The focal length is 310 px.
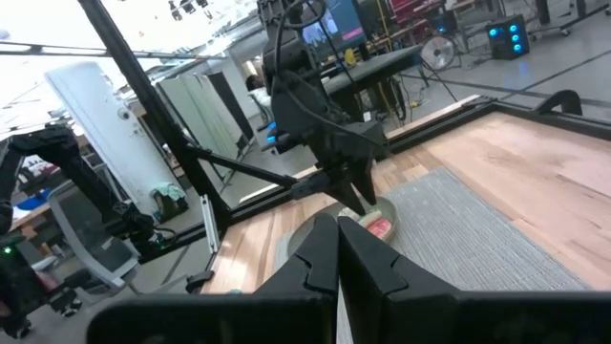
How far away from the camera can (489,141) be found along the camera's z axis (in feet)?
1.991

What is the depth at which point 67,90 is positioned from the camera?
10.964 feet

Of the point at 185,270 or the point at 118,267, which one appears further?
the point at 185,270

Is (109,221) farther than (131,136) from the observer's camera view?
No

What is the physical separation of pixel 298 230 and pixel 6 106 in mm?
4714

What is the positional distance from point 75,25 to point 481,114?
4.365 meters

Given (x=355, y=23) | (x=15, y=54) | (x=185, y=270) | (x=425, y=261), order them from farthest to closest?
1. (x=15, y=54)
2. (x=185, y=270)
3. (x=355, y=23)
4. (x=425, y=261)

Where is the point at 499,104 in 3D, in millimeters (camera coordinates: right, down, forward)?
(443, -159, 703)

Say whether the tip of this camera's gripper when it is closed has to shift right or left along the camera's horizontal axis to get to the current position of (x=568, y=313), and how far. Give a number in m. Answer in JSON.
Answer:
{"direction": "right", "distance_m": 0.019}

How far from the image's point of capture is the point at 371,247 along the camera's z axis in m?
0.079

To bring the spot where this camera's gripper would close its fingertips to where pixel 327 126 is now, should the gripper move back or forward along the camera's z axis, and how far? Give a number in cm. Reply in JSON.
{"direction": "forward", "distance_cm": 31.5}

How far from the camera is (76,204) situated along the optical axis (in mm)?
1914

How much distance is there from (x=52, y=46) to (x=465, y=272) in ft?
14.842

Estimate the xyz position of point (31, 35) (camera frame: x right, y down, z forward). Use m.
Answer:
(-2.932, -1.469, 3.266)

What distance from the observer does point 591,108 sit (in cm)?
213.1

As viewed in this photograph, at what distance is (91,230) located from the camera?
1889mm

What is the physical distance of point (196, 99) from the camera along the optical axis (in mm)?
4470

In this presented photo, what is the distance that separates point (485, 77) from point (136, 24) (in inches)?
184.87

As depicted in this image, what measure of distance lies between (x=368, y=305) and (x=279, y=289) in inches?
0.89

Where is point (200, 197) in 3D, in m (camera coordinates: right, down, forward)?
(-0.270, 0.059, 0.783)

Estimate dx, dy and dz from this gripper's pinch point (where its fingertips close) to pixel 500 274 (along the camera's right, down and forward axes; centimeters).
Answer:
(20.3, 9.2, 22.9)

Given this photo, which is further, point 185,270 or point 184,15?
point 184,15

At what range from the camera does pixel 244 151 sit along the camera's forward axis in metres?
5.581

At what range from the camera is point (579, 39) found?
334.4cm

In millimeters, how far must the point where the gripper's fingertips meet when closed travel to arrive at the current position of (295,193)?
333

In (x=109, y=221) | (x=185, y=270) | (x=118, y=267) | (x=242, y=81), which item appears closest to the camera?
(x=109, y=221)

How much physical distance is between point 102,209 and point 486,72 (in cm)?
428.3
